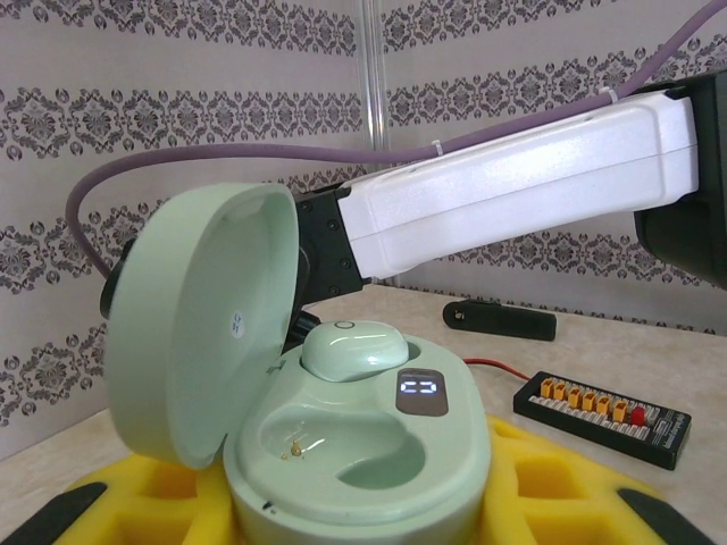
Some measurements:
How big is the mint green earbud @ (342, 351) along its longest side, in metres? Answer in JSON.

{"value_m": 0.021}

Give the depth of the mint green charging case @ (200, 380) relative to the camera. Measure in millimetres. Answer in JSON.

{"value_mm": 67}

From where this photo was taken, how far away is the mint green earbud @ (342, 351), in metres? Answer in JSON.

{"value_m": 0.085}

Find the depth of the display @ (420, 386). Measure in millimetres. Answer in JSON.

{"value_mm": 77}

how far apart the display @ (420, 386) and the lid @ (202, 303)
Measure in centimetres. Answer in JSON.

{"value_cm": 3.9}

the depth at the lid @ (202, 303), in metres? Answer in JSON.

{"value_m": 0.069}

